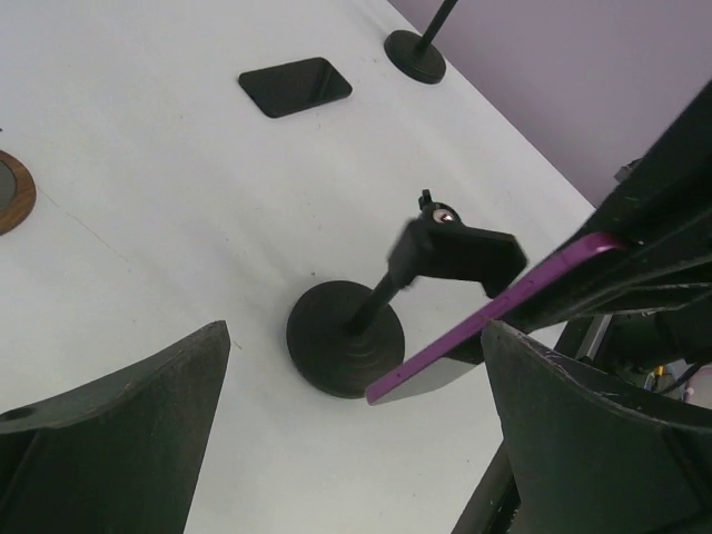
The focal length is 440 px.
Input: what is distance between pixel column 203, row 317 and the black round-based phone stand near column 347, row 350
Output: Roughly 13 cm.
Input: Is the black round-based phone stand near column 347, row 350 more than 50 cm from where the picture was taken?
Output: No.
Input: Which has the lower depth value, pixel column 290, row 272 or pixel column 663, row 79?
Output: Looks like pixel column 290, row 272.
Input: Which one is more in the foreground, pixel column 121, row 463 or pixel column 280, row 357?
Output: Pixel column 121, row 463 is closer.
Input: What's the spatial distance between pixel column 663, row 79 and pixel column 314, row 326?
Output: Looks like 67 cm.
